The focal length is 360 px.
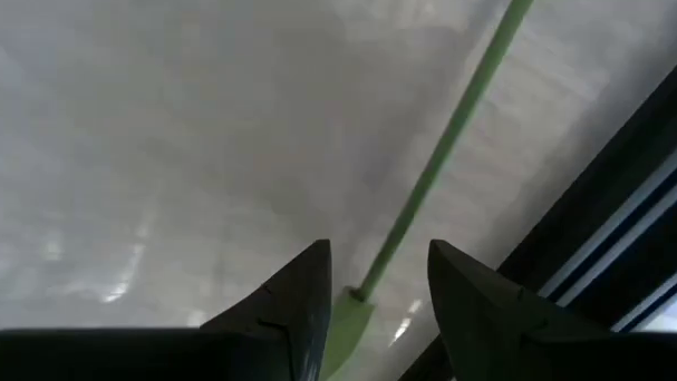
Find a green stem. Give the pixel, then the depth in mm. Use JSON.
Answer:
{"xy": [443, 149], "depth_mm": 101}

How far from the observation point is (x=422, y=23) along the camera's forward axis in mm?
84

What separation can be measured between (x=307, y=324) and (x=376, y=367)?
0.318 feet

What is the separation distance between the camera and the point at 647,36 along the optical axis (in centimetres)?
9.5

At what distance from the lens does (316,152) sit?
9.6 cm

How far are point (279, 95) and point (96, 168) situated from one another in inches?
1.87

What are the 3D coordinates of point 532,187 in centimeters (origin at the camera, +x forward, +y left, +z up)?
(11.5, -6.3, 0.1)

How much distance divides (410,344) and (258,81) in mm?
118

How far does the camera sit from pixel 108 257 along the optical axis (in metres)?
0.10

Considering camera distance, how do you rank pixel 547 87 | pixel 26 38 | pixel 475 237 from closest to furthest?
1. pixel 26 38
2. pixel 547 87
3. pixel 475 237

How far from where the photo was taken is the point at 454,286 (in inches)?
3.27

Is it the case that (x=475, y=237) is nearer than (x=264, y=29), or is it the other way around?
(x=264, y=29)

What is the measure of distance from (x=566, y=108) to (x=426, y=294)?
0.248 ft

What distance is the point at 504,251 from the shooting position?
12.7 centimetres

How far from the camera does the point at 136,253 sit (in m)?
0.10

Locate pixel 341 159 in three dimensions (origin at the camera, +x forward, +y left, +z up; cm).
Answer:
(9.8, -0.1, 0.8)

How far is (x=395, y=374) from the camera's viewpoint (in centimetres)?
15.4

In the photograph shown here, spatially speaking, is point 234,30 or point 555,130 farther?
point 555,130
